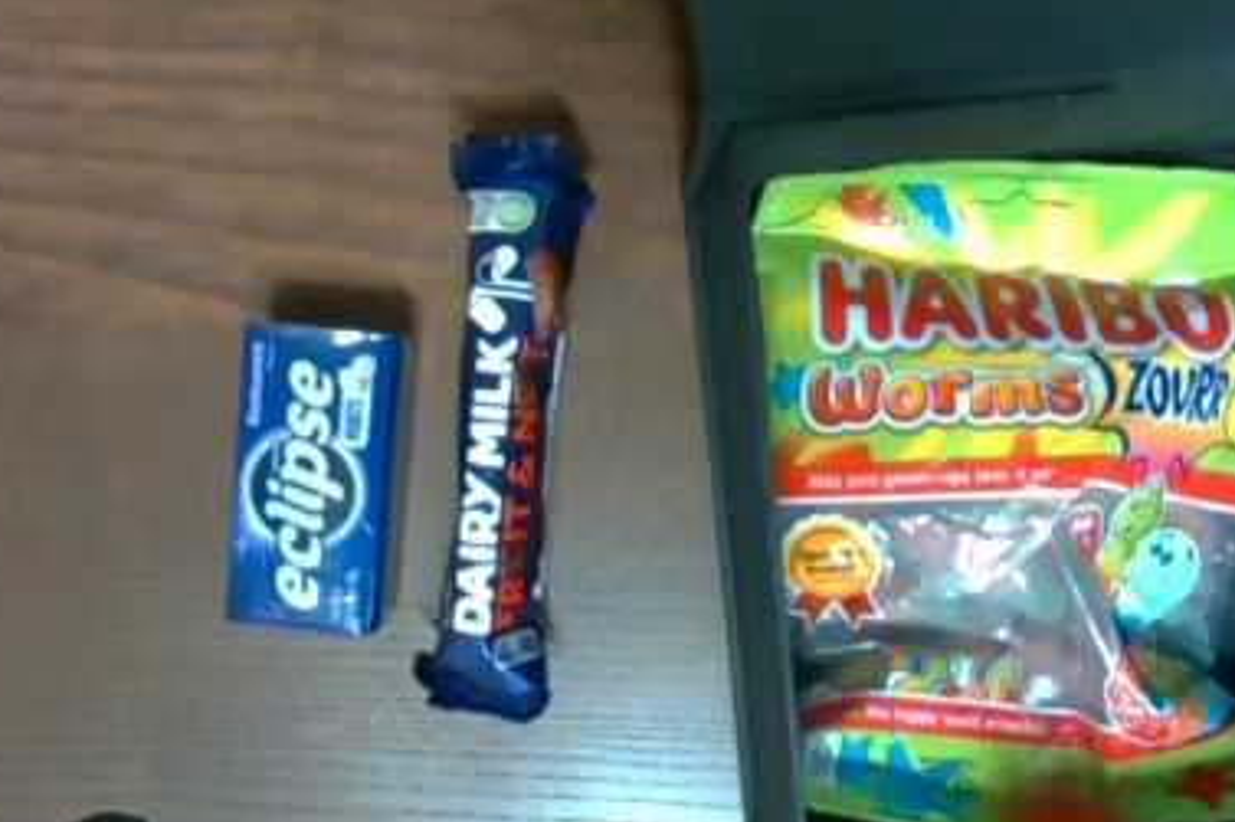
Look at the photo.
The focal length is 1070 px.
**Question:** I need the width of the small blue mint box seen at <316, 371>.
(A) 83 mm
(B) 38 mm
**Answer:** B

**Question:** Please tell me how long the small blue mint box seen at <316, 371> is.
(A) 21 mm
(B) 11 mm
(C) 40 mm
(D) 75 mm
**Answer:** D

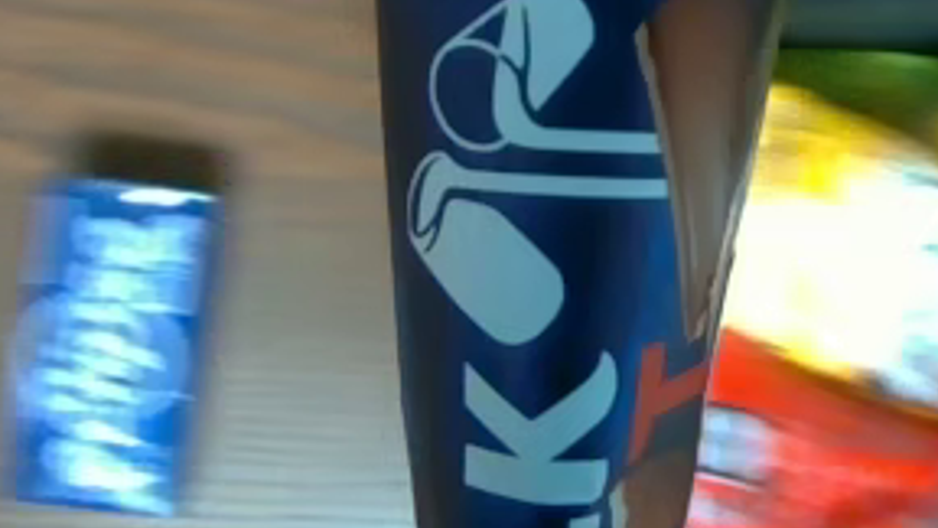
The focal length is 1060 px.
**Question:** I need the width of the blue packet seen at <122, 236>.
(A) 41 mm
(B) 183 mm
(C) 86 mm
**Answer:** A

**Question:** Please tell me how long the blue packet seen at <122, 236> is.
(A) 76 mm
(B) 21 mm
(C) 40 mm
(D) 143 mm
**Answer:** A

